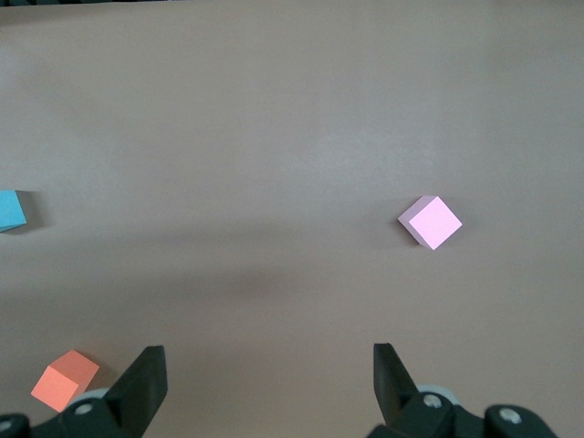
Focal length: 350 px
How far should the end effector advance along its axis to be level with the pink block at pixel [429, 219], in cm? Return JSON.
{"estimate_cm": 37.4}

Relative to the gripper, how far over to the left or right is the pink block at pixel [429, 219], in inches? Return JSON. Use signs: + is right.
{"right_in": 8.6}

